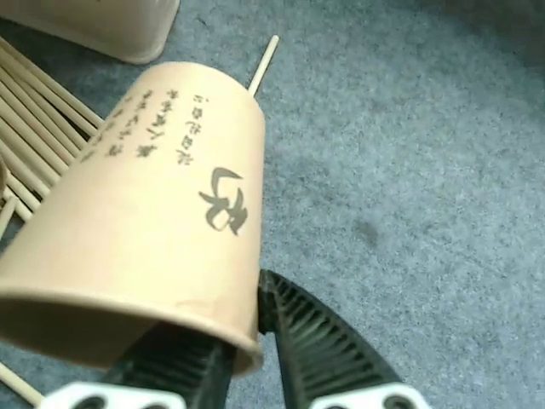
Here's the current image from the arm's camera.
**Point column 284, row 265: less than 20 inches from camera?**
yes

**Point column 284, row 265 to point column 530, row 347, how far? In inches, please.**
8.0 inches

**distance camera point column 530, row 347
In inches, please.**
11.4 inches

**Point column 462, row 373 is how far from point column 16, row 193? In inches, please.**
11.9 inches

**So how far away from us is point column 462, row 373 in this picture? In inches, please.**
10.6 inches

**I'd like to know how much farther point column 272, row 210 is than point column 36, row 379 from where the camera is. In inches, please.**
2.4 inches

